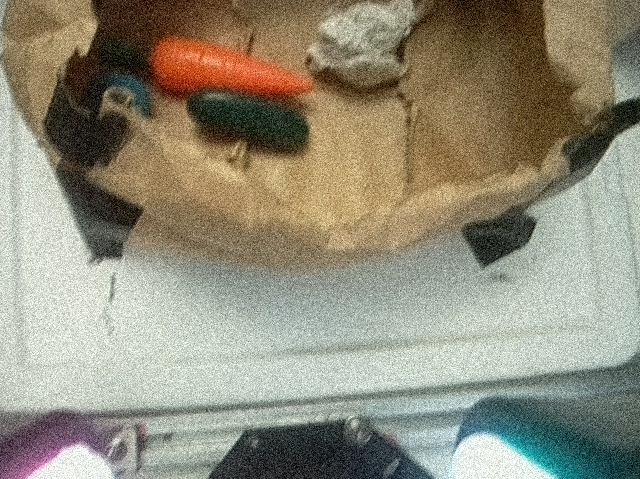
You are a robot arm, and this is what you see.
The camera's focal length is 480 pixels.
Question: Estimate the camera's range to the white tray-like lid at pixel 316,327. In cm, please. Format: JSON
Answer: {"result_cm": 28.7}

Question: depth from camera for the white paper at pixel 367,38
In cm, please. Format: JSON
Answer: {"result_cm": 28.2}

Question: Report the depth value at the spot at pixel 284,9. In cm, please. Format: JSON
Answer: {"result_cm": 31.2}

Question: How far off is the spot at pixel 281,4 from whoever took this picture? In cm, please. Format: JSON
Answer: {"result_cm": 31.2}

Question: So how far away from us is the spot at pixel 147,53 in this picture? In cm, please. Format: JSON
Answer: {"result_cm": 28.5}

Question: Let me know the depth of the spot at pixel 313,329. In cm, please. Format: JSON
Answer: {"result_cm": 28.7}

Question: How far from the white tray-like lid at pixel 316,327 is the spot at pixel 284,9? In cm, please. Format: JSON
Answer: {"result_cm": 20.3}

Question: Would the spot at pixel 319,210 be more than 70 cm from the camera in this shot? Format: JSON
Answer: {"result": false}

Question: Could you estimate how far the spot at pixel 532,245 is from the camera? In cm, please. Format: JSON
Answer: {"result_cm": 31.0}

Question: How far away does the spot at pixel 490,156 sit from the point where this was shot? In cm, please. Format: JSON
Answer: {"result_cm": 31.1}

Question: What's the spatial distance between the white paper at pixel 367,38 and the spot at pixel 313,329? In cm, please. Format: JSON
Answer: {"result_cm": 17.1}

